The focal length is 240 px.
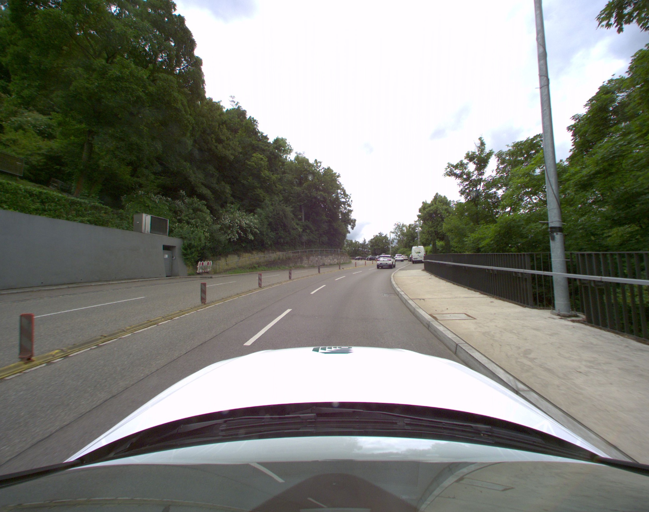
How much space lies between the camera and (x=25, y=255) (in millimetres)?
10191

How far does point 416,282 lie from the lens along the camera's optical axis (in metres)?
11.8

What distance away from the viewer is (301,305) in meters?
7.53

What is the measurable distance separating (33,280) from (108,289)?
2.64m

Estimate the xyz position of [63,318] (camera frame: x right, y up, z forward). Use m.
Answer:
(-6.42, -1.53, 5.88)

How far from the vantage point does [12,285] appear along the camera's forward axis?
9653 mm

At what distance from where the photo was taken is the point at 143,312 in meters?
6.75

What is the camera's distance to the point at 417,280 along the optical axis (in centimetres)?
1245

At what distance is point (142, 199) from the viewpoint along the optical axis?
1862cm

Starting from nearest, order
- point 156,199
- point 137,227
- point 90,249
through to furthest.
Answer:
1. point 90,249
2. point 137,227
3. point 156,199

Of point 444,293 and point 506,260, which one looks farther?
point 444,293

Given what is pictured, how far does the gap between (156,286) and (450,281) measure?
14669mm

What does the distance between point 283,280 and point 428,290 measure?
891 cm

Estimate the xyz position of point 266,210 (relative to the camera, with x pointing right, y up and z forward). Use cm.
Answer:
(-732, 516, 2861)

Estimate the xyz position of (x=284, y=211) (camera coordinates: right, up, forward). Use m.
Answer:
(-5.70, 5.46, 31.22)

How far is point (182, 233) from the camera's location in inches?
728

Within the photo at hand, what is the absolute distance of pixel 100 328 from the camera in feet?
17.1

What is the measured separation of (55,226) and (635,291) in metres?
19.0

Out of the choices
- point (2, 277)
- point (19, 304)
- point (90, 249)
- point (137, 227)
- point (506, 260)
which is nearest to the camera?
point (506, 260)

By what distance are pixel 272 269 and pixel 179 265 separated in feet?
32.3

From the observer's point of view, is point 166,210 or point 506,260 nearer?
point 506,260

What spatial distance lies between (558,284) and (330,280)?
11.6 m

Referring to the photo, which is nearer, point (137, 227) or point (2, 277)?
point (2, 277)
